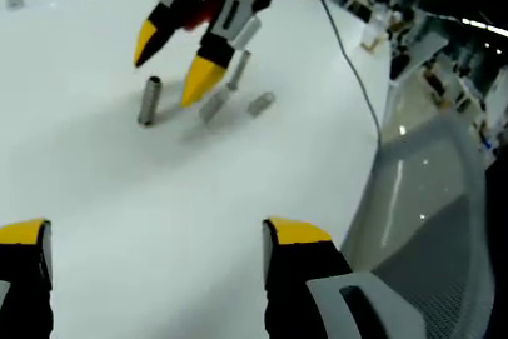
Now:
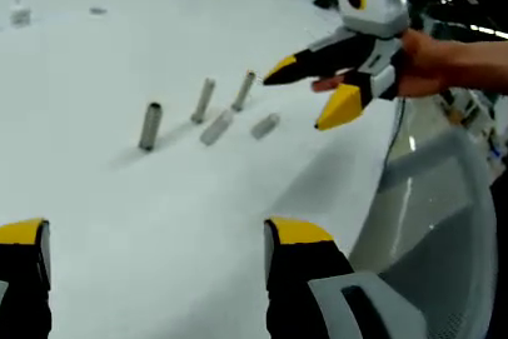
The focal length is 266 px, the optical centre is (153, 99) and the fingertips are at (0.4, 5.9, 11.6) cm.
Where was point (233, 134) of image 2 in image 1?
[229, 111]
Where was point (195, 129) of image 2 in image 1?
[193, 105]
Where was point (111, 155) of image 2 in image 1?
[108, 134]
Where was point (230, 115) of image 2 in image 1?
[226, 93]
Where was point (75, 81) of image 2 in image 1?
[71, 61]
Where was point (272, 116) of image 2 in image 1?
[267, 94]
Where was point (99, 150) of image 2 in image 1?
[97, 127]
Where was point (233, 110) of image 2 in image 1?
[229, 88]
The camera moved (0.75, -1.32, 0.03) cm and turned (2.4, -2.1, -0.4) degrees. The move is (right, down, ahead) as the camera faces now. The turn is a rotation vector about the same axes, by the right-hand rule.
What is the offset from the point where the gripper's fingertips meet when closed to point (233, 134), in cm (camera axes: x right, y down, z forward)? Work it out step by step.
Match in image 1: (229, 111)
Lens distortion: too large to triangulate
Depth by eye ≈ 31.1 cm
Right of the camera ≈ 9.7 cm
Down from the camera ≈ 4.3 cm
Offset = (right, down, depth) - fingertips = (9.7, 4.3, 31.1) - (0.4, 5.9, 11.6) = (9.3, -1.6, 19.5) cm
Between the fingers? no
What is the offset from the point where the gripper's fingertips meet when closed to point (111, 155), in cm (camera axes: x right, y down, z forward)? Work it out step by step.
Match in image 1: (108, 134)
Lens distortion: too large to triangulate
Depth by eye ≈ 25.7 cm
Right of the camera ≈ -4.1 cm
Down from the camera ≈ 5.6 cm
Offset = (right, down, depth) - fingertips = (-4.1, 5.6, 25.7) - (0.4, 5.9, 11.6) = (-4.5, -0.3, 14.1) cm
Between the fingers? no
